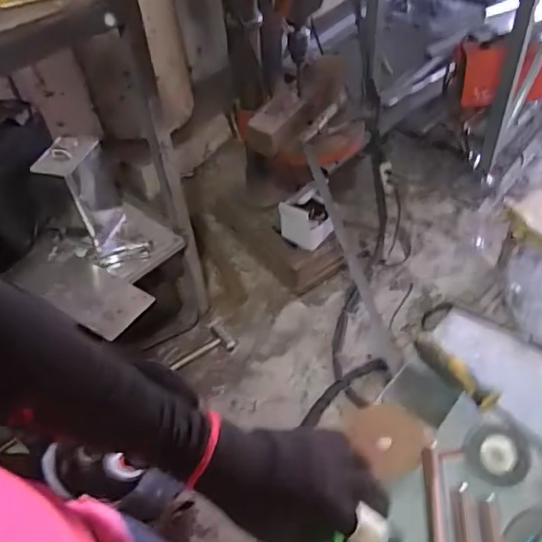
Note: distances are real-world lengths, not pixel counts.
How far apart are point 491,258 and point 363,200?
0.520 m

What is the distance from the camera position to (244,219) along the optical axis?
6.688 ft

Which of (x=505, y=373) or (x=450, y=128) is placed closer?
(x=505, y=373)

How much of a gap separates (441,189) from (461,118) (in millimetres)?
296

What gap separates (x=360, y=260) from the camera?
6.604 feet

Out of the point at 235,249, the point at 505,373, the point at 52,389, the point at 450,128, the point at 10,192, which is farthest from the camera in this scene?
the point at 450,128

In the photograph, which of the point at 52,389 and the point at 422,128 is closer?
the point at 52,389

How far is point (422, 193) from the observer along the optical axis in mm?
2131

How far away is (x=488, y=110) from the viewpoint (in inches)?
87.93

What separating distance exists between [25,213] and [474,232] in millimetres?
1498

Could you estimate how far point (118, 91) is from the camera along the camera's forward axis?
80.64 inches

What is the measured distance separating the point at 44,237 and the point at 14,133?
27.3 centimetres

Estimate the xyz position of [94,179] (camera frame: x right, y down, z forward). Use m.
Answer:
(-0.463, -0.239, 1.519)

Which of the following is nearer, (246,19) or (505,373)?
(505,373)

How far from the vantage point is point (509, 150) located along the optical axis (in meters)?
2.327

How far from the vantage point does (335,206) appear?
208.2 cm

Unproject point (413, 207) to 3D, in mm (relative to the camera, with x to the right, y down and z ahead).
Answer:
(545, -241, 2123)

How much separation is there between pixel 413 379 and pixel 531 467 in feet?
0.509

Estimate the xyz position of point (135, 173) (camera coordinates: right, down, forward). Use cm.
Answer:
(-54.2, -39.2, 231.0)

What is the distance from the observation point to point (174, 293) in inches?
75.20

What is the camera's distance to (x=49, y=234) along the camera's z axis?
1556 mm

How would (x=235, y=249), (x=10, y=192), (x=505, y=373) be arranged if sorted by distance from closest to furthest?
(x=505, y=373)
(x=10, y=192)
(x=235, y=249)

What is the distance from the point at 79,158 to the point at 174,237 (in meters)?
0.305
